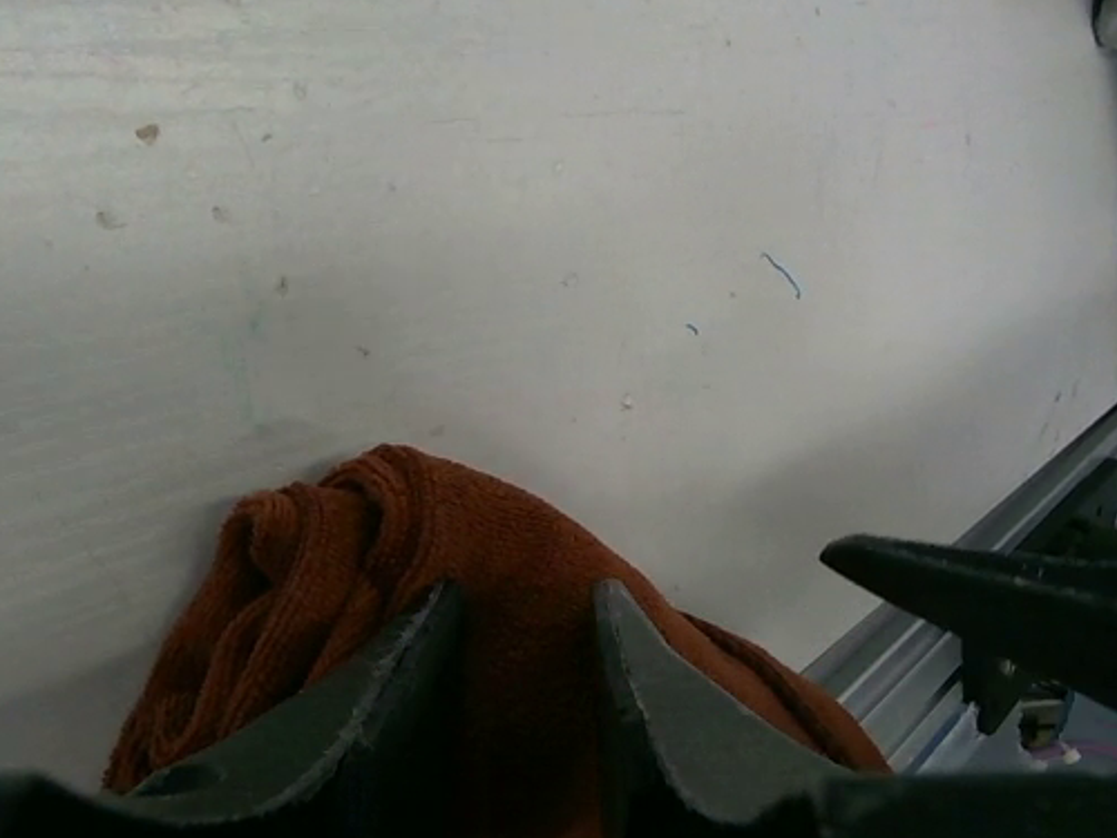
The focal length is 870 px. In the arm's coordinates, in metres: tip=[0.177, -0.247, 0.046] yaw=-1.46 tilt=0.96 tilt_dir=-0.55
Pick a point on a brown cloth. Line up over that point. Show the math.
Brown cloth: pixel (322, 564)
Spot straight below the gripper: (524, 593)
Offset right in the picture ≈ -0.030 m
Offset up in the picture ≈ 0.008 m
Picture right, in the arm's axes = (cos(yaw), sin(yaw)) = (cos(-1.46), sin(-1.46)) = (0.111, -0.994)
Picture up, in the arm's axes = (-sin(yaw), cos(yaw)) = (0.994, 0.111)
Move = offset right × picture right + offset up × picture up = -0.030 × (0.111, -0.994) + 0.008 × (0.994, 0.111) = (0.005, 0.031) m
New position = tip + move = (0.177, -0.247) + (0.005, 0.031) = (0.182, -0.216) m
Distance to move = √(0.005² + 0.031²) = 0.031 m
Lined up already (within 0.02 m)? 0.031 ≥ 0.02, so no
